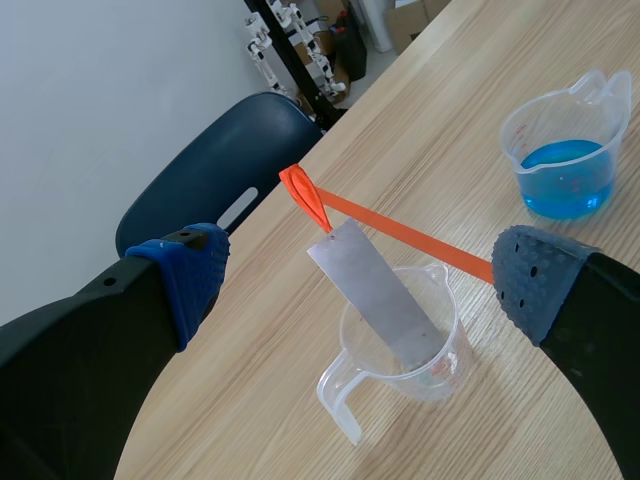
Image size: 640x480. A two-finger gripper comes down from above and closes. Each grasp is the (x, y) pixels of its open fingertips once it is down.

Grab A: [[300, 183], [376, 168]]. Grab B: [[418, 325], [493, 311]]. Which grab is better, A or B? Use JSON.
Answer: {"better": "B", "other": "slips"}

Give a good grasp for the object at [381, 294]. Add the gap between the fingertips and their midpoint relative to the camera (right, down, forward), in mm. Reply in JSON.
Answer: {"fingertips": [[294, 234], [316, 171]], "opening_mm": 65, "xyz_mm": [-14, -35, 305]}

